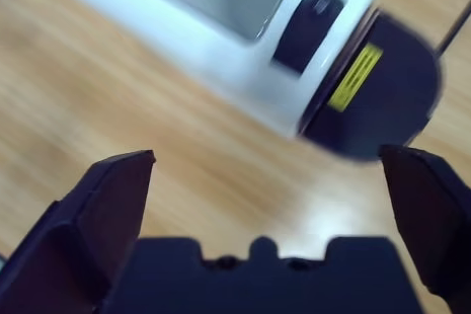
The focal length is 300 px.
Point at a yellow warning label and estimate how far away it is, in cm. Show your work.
Pixel: (370, 56)
Edge pixels: (335, 108), (376, 46)
Size in pixels = √((376 − 335)² + (108 − 46)²) = 74 px
Real size ≈ 5.0 cm
Depth = focal length × real size ÷ size in pixels = 300 × 5.0 ÷ 74 = 20.3 cm
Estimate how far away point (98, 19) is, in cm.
41.1
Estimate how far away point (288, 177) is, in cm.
39.2
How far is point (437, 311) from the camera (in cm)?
37.0
